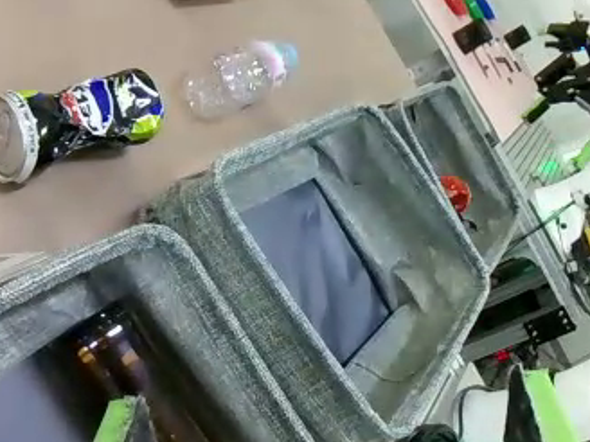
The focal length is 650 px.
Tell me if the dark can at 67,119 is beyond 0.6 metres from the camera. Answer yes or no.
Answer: No
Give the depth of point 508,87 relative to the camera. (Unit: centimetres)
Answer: Approx. 213.4 centimetres
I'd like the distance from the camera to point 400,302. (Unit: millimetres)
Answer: Approx. 657 millimetres
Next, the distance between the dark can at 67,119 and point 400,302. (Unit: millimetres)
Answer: Approx. 400 millimetres
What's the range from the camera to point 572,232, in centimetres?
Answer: Approx. 200.2 centimetres
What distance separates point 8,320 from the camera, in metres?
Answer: Approx. 0.335 metres
